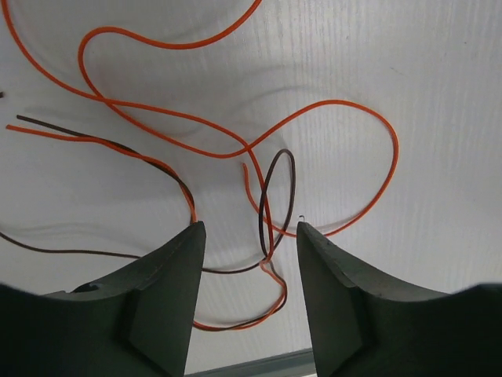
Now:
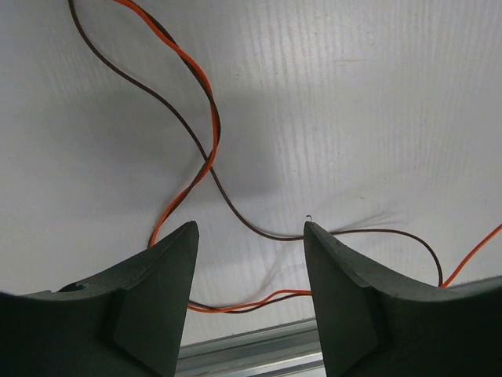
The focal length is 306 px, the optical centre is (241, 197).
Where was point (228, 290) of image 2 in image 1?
hidden
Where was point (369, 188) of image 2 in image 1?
out of view
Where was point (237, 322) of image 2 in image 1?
hidden
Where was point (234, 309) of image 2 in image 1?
hidden
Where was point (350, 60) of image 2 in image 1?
out of view
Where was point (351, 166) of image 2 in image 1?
out of view
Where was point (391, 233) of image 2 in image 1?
out of view
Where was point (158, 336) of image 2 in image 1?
on the gripper
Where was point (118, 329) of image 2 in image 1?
on the gripper
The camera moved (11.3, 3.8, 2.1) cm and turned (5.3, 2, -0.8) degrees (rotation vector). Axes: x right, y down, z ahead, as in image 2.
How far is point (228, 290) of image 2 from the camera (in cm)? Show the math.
Match in image 1: hidden, so can't triangulate
Estimated depth ≈ 20.5 cm
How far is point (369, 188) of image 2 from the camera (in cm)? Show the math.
Match in image 1: out of view, so can't triangulate
Estimated depth ≈ 18.0 cm
